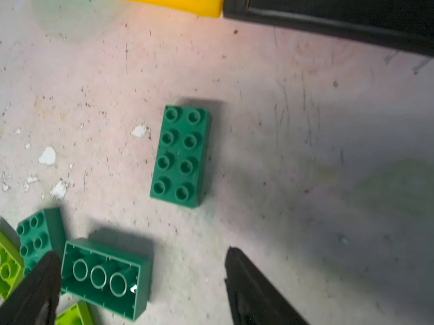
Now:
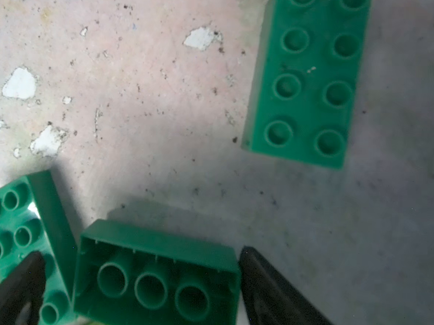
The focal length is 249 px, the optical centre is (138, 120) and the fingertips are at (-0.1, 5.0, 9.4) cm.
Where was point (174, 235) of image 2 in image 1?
[120, 248]
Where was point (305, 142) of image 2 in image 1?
[173, 192]
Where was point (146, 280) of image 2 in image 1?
[96, 270]
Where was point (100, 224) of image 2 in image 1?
[80, 239]
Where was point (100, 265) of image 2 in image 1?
[75, 261]
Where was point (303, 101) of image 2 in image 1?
[173, 169]
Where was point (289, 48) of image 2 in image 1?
[164, 142]
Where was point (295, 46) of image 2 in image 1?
[168, 141]
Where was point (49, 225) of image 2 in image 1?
[53, 238]
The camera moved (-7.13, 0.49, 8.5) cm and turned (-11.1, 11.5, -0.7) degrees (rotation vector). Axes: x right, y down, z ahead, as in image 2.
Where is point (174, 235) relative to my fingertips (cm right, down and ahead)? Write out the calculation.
Same point in image 1: (120, 248)
Lens distortion: small
Without the rotation = (120, 248) rotated by (11.1, -11.5, 0.7) degrees = (70, 194)
Shift in x = 70 - 174 = -104 px
Pixels from centre = 70 - 138 = -68 px
Depth = (focal length · move right - pixels from centre · move ahead) / shift = (249 · (-7.13) - (-68) · 8.5) / (-104) = (-1775.37 - (-578)) / (-104) = -1197.37 / (-104) = 11.5 cm
Right of the camera ≈ 1.6 cm
Down from the camera ≈ 5.0 cm
Offset = (right, down, depth) - fingertips = (1.6, 5.0, 11.5) - (-0.1, 5.0, 9.4) = (1.7, 0.0, 2.1) cm
Is that point where the fingertips would close? no
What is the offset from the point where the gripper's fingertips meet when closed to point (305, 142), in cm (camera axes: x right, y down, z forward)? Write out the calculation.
Same point in image 1: (173, 192)
Lens distortion: small
Without the rotation = (173, 192) rotated by (11.1, -11.5, 0.7) degrees = (122, 142)
Shift in x = 122 - 305 = -183 px
Pixels from centre = 122 - 138 = -16 px
Depth = (focal length · move right - pixels from centre · move ahead) / shift = (249 · (-7.13) - (-16) · 8.5) / (-183) = (-1775.37 - (-136)) / (-183) = -1639.37 / (-183) = 9.0 cm
Right of the camera = (x - centre x) · depth / focal length = (305 - 138) · 9.0 / 249 = 6.0 cm
Down from the camera = (y - centre y) · depth / focal length = (142 - 120) · 9.0 / 249 = 0.8 cm
Offset = (right, down, depth) - fingertips = (6.0, 0.8, 9.0) - (-0.1, 5.0, 9.4) = (6.1, -4.2, -0.4) cm
Is that point where the fingertips would close? no
